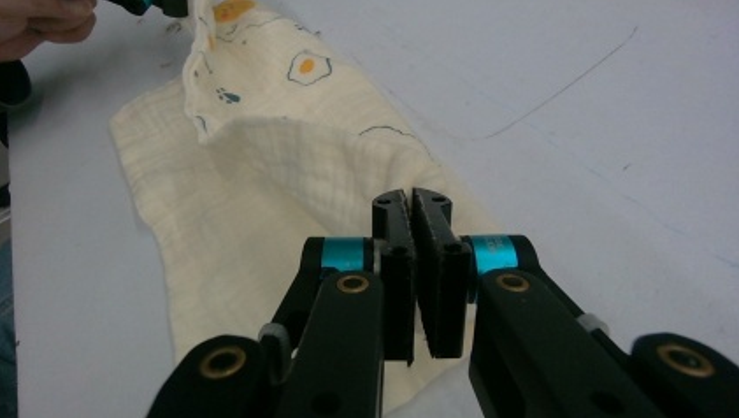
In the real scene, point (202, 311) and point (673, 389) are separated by 19.3 cm, point to point.
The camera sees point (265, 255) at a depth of 20.2 cm.
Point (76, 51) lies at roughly 37.2 cm from the camera.
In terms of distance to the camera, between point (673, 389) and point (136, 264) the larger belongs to point (136, 264).
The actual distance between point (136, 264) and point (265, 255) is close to 8.3 cm.
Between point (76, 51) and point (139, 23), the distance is 7.0 cm.
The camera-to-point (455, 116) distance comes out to 21.9 cm.
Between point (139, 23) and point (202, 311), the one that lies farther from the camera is point (139, 23).
